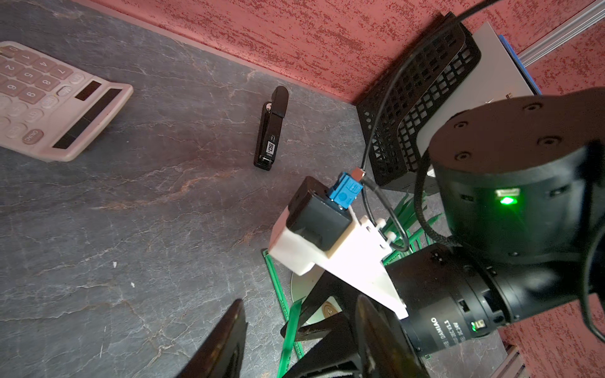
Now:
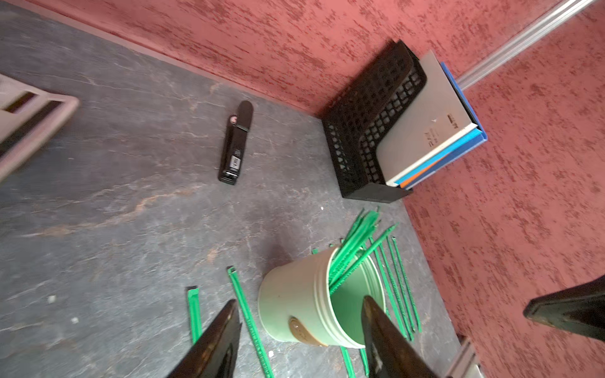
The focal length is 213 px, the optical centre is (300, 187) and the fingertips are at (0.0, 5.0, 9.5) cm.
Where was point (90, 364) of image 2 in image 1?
[145, 324]
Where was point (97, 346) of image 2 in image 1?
[151, 309]
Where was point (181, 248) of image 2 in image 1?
[221, 228]
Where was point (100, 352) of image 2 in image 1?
[153, 315]
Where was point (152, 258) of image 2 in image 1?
[195, 236]
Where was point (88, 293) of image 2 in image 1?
[142, 262]
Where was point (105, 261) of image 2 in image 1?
[156, 235]
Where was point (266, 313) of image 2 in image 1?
[297, 297]
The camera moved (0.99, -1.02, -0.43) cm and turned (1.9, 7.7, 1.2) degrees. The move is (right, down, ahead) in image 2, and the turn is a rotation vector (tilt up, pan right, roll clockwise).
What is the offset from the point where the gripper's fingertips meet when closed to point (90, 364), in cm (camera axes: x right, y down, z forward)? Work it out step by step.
Same point in image 1: (145, 324)
Lens distortion: small
Without the rotation = (145, 324) rotated by (-1.9, -7.7, -1.2) degrees = (95, 356)
Disparity in y = 356 − 364 = -8 px, too small to triangulate
Depth by eye ≈ 20.8 cm
Right of the camera ≈ -20.5 cm
Down from the camera ≈ 16.2 cm
Offset = (right, down, depth) − fingertips = (-20.5, 16.2, 20.8) − (0.0, 5.0, 9.5) = (-20.5, 11.2, 11.3) cm
Between the fingers? no
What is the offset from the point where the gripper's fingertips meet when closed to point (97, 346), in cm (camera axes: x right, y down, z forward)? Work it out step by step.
Same point in image 1: (151, 309)
Lens distortion: small
Without the rotation = (151, 309) rotated by (-1.9, -7.7, -1.2) degrees = (103, 337)
Disparity in y = 337 − 346 = -9 px, too small to triangulate
Depth by eye ≈ 21.5 cm
Right of the camera ≈ -20.5 cm
Down from the camera ≈ 15.1 cm
Offset = (right, down, depth) − fingertips = (-20.5, 15.1, 21.5) − (0.0, 5.0, 9.5) = (-20.5, 10.1, 12.0) cm
Between the fingers? no
